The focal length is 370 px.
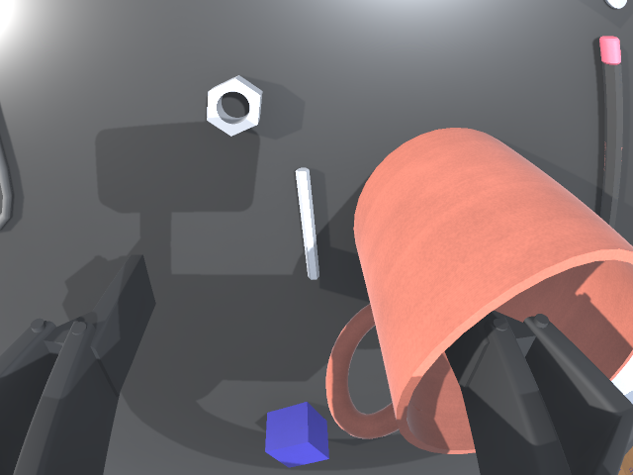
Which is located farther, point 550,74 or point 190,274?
point 190,274

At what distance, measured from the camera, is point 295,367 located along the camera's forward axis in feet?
0.722

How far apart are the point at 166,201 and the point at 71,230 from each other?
0.059 metres

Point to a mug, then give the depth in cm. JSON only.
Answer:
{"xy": [464, 261], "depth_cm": 8.5}

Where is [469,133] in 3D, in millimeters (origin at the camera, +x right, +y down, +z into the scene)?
(63, -42, 140)

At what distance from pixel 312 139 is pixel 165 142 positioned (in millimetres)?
61

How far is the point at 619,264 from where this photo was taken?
0.093 metres

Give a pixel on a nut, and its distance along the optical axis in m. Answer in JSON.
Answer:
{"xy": [223, 117], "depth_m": 0.133}

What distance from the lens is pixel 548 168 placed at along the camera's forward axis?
15.7 centimetres

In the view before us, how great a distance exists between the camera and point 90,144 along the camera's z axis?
0.458 ft

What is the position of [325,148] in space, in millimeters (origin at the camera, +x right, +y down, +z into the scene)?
(4, -36, 149)

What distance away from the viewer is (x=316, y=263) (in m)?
0.174

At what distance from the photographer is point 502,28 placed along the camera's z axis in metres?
0.123

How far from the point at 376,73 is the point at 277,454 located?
23.4 cm

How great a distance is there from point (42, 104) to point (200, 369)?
178 millimetres

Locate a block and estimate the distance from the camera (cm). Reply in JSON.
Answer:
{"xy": [297, 435], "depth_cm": 22.1}

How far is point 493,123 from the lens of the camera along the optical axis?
0.145 meters

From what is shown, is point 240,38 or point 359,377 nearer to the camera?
point 240,38

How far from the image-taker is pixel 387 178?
0.462 ft

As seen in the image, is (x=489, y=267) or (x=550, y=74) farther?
(x=550, y=74)

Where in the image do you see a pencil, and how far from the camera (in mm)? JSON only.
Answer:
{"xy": [611, 126], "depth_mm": 138}
